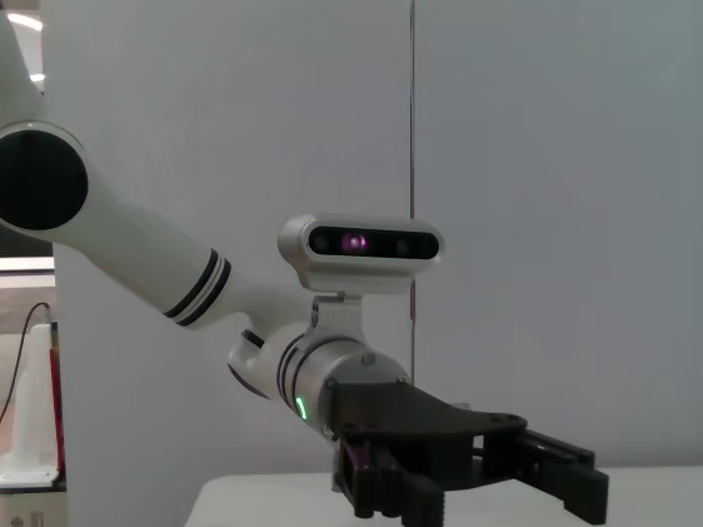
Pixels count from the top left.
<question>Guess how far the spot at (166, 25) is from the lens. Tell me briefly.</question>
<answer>About 754 millimeters.</answer>
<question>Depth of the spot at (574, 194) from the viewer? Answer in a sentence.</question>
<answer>Its depth is about 770 millimeters.</answer>
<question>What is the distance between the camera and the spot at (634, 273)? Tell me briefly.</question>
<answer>Close to 778 millimeters.</answer>
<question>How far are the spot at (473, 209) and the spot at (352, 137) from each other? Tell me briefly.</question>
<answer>Around 144 millimeters.</answer>
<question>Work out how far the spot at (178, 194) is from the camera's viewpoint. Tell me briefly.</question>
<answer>About 771 millimeters.</answer>
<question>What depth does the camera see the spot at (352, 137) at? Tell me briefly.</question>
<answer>Roughly 763 millimeters from the viewpoint.</answer>
